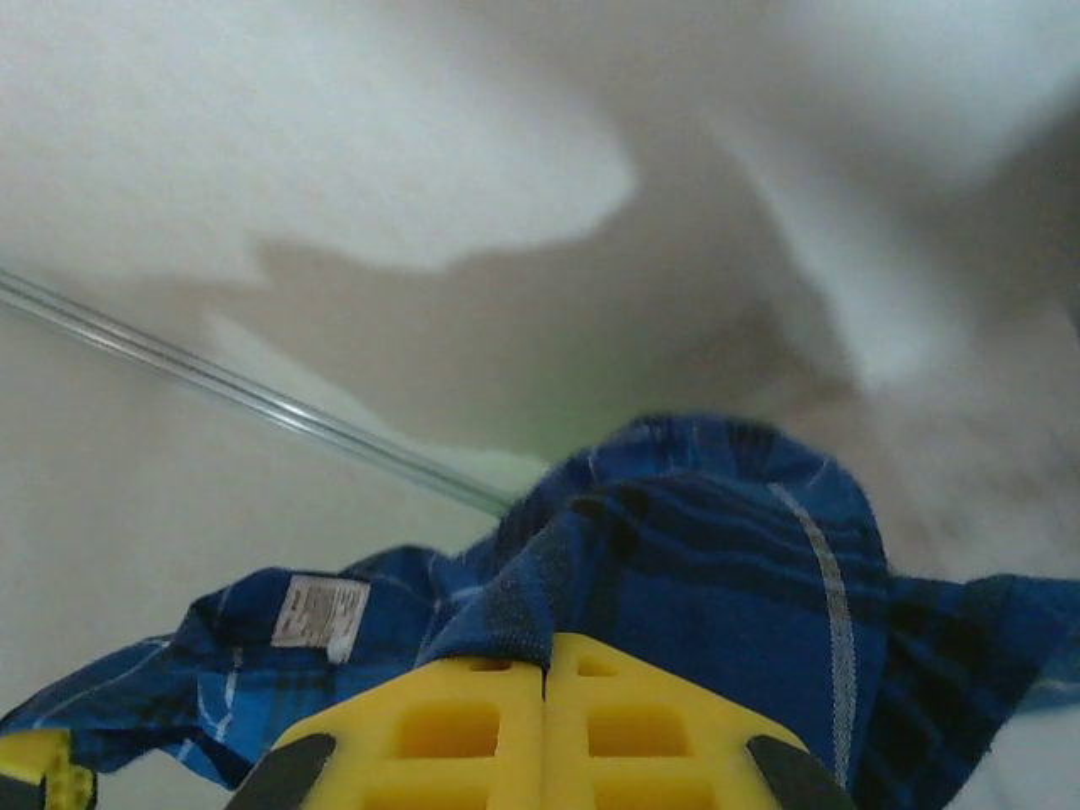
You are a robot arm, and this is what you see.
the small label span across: 45 millimeters
